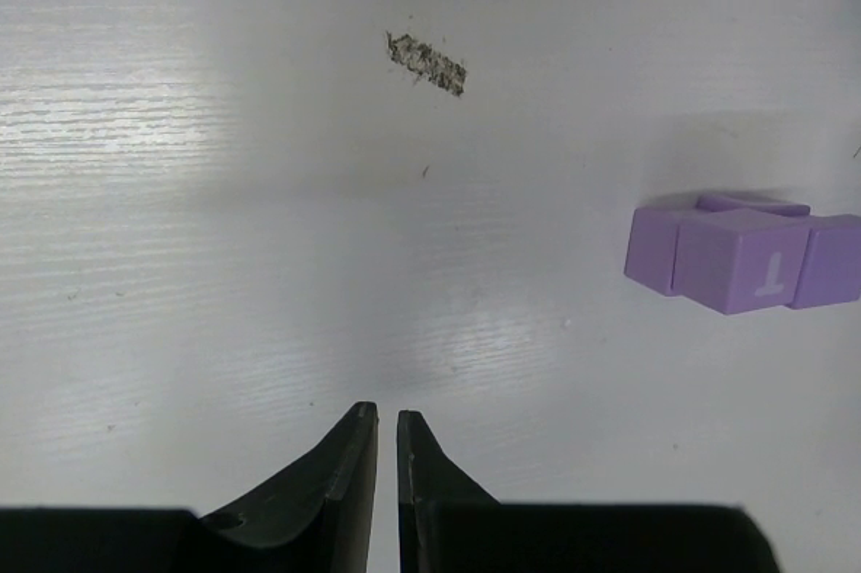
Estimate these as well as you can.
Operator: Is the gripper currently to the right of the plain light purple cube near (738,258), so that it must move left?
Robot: No.
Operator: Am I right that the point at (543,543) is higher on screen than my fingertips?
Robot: No.
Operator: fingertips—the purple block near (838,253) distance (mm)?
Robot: 175
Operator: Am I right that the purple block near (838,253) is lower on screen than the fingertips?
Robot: No.
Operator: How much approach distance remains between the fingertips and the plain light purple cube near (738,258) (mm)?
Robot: 66
